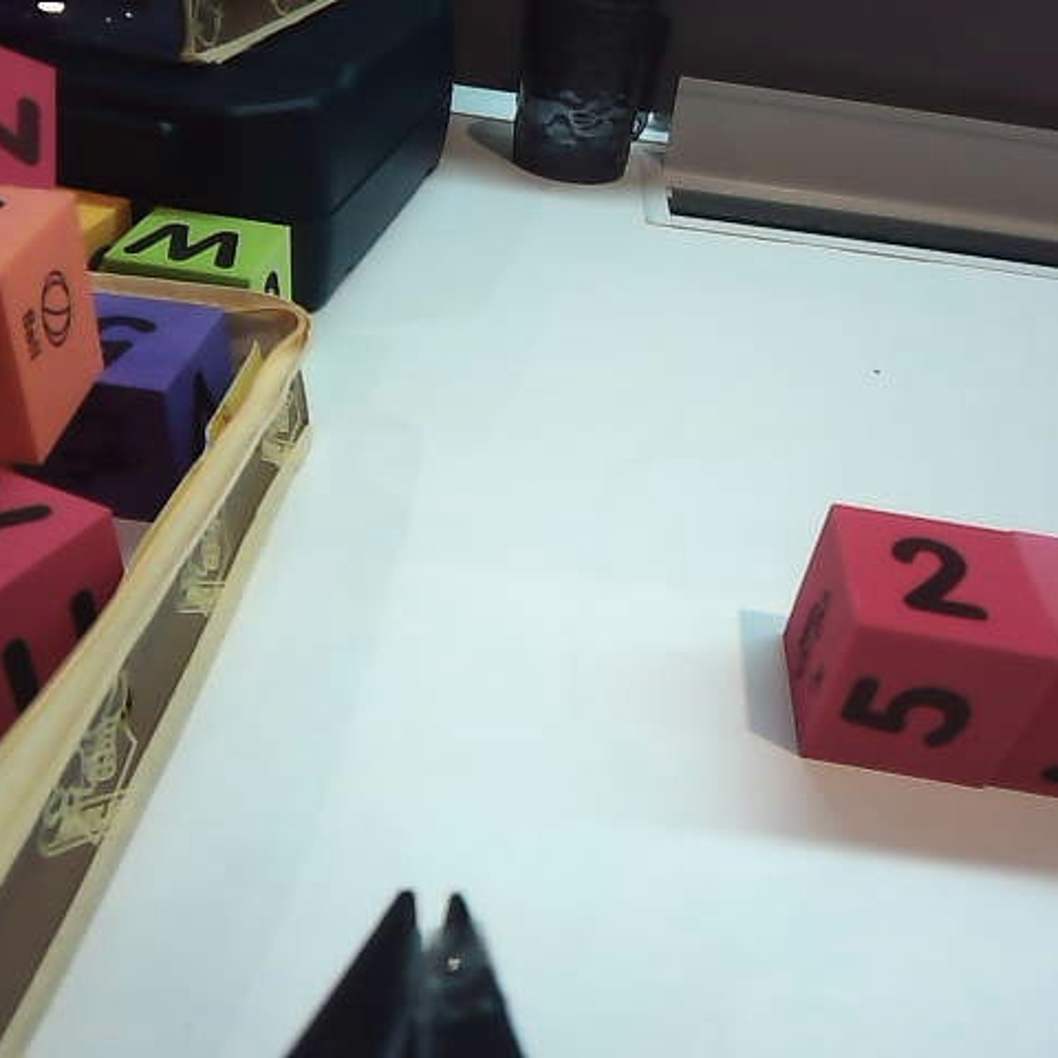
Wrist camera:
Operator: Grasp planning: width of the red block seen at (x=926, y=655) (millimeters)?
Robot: 73 millimetres.
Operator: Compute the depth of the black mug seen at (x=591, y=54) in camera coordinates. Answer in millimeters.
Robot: 586 millimetres.
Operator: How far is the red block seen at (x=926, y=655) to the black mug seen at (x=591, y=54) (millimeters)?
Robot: 463 millimetres.
